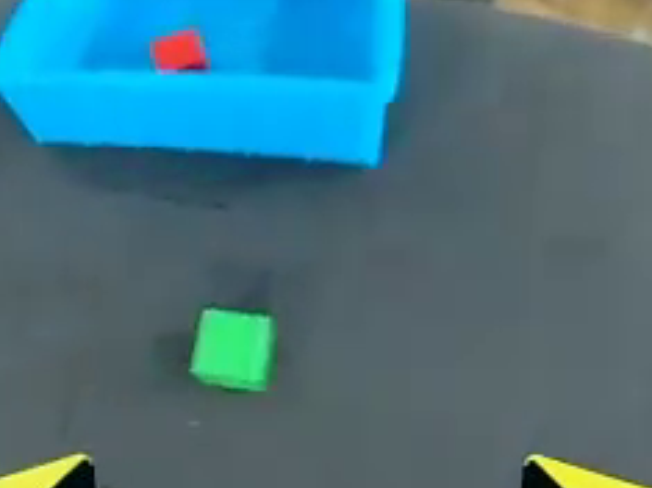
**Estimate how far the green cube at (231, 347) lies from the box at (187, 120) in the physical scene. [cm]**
approx. 12.5 cm

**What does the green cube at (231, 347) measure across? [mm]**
approx. 37 mm

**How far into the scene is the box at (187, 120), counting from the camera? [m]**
approx. 0.299 m

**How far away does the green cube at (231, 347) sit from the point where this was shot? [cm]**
approx. 25.5 cm

